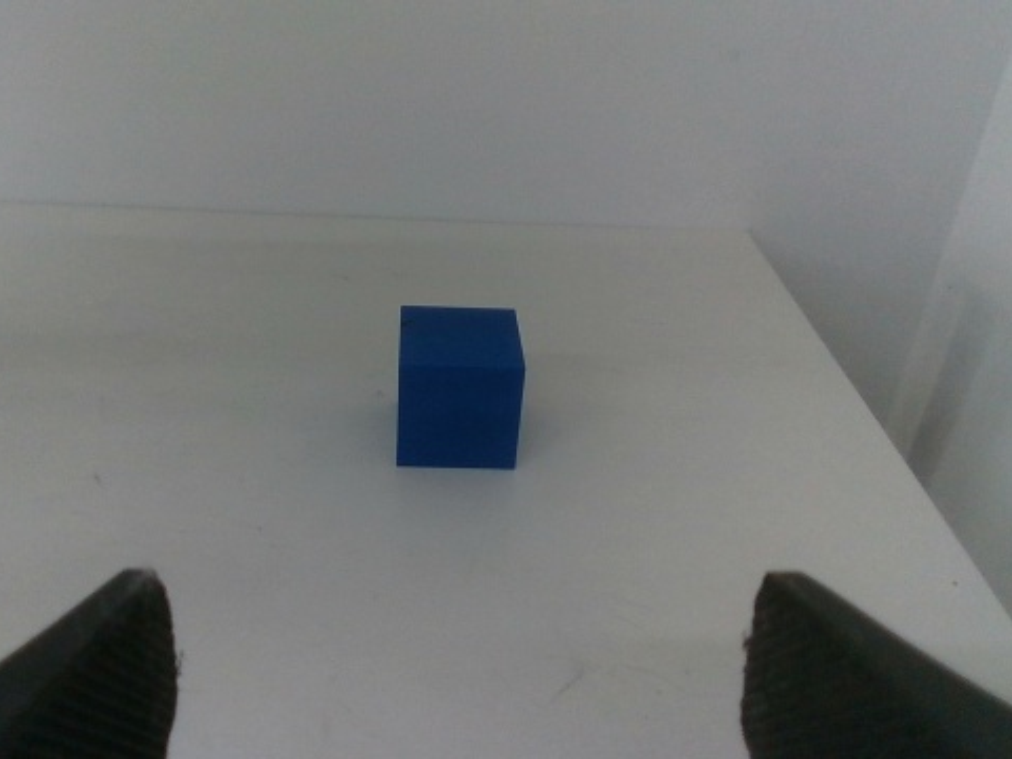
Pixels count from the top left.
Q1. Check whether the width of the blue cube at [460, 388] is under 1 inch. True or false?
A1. False.

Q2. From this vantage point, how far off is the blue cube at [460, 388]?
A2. 38.0 centimeters.

